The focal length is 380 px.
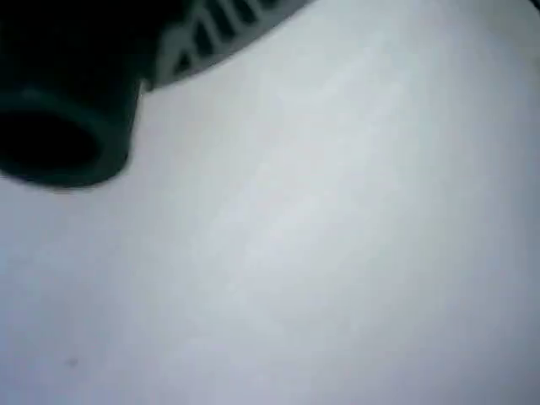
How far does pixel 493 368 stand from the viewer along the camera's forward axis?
22.5cm

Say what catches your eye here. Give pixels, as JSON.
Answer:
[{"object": "black sleeve", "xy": [59, 136]}]
